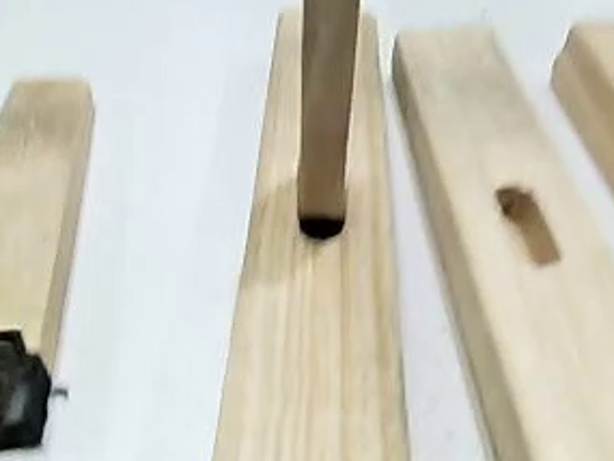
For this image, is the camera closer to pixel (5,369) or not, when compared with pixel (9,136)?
yes
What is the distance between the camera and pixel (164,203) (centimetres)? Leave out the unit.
20.8
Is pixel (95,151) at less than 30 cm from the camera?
yes
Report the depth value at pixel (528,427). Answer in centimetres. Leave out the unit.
12.1
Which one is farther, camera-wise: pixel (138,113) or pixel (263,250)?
pixel (138,113)
